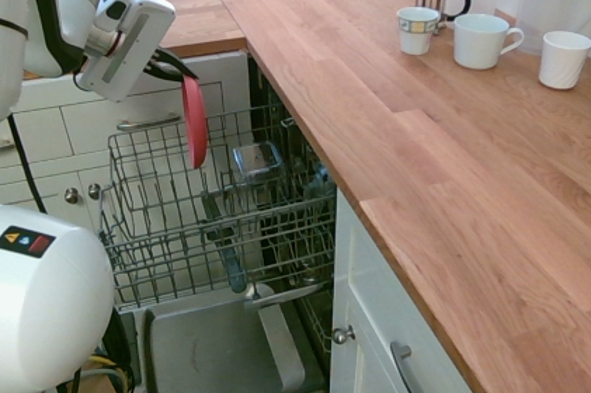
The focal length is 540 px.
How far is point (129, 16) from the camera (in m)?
0.89
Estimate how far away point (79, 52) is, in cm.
75.7
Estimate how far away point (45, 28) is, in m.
0.67
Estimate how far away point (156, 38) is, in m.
0.94
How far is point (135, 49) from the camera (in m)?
0.93
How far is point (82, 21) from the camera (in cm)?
75.8
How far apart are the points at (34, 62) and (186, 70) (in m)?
0.31
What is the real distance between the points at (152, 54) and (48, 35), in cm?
28.0
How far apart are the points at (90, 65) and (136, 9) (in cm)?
13.1
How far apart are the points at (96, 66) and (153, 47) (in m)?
0.10
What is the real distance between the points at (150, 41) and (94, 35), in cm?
9.8
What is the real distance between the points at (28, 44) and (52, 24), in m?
0.06
